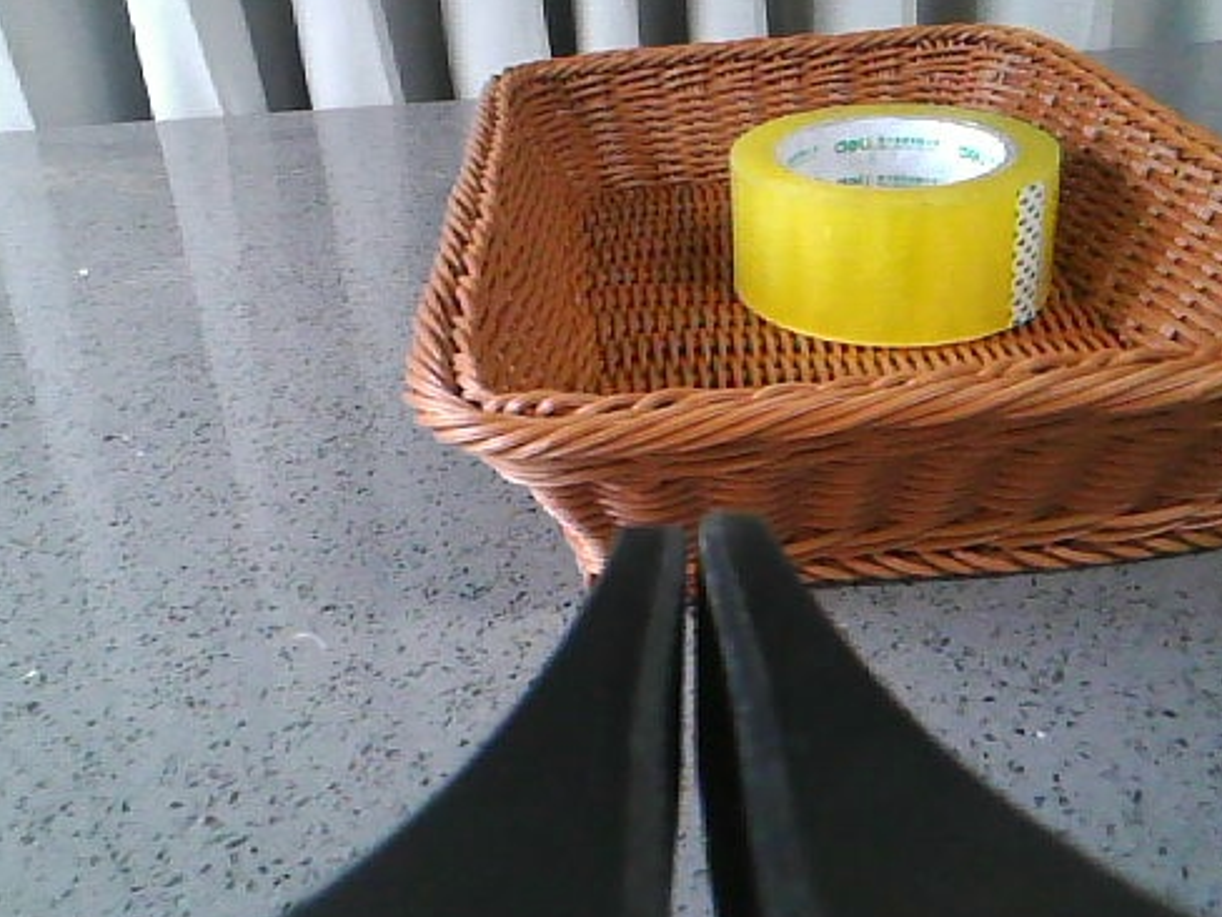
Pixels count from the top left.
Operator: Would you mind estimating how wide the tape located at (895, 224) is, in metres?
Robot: About 0.11 metres
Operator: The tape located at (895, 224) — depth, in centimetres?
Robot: About 38 centimetres
